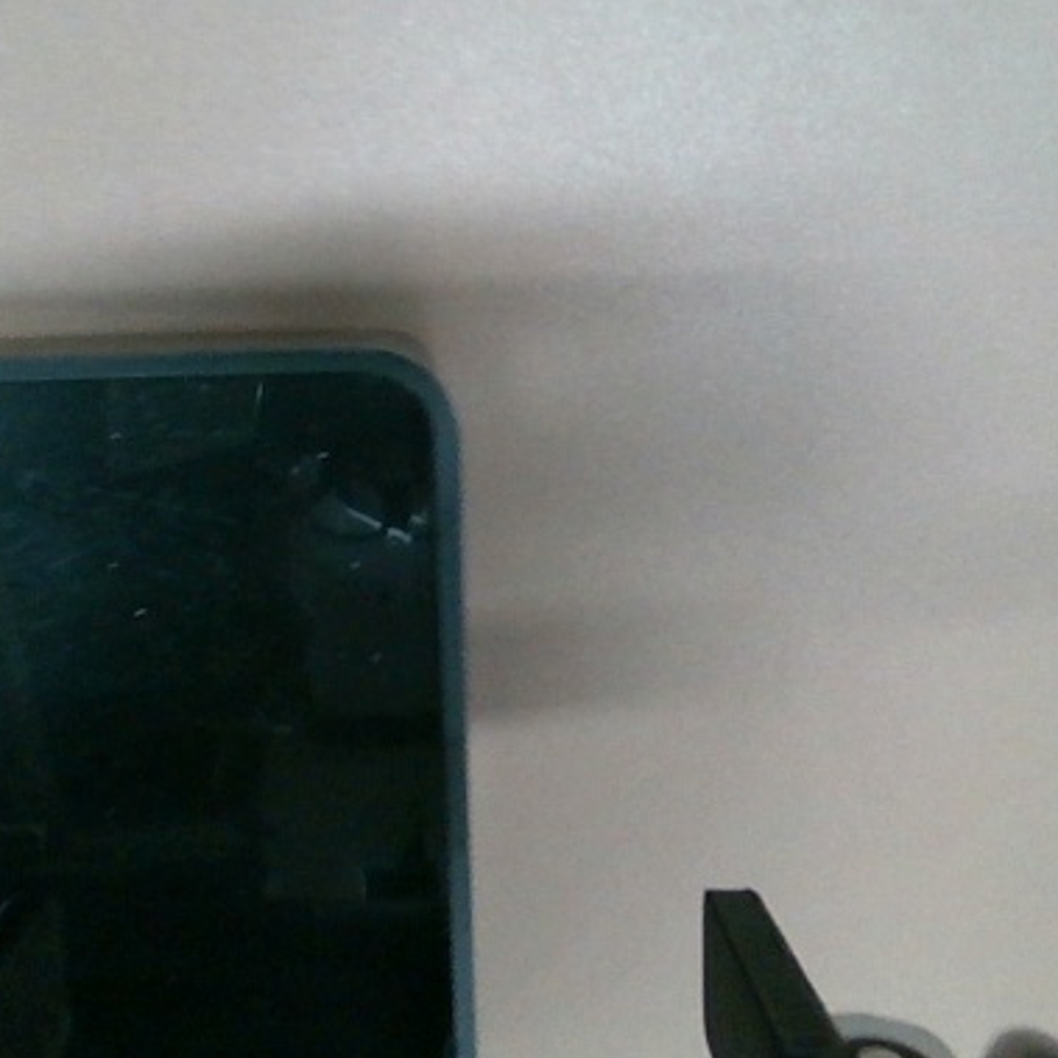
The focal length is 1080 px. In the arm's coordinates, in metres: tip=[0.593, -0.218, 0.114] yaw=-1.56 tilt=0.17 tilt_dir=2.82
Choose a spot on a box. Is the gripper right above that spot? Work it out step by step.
Box: at (442, 679)
Going straight down, the gripper lands at: (433, 632)
Offset right in the image ≈ 0.002 m
Offset up in the image ≈ -0.013 m
Image right, in the arm's axes = (cos(yaw), sin(yaw)) = (cos(-1.56), sin(-1.56)) = (0.011, -1.000)
Image up, in the arm's axes = (-sin(yaw), cos(yaw)) = (1.000, 0.011)
Move = offset right × image right + offset up × image up = 0.002 × (0.011, -1.000) + (-0.013) × (1.000, 0.011) = (-0.013, -0.002) m
Target = tip + move = (0.593, -0.218) + (-0.013, -0.002) = (0.580, -0.220) m
Distance to move = √((-0.013)² + (-0.002)²) = 0.013 m
Lined up (within 0.02 m)? 0.013 < 0.02, so yes
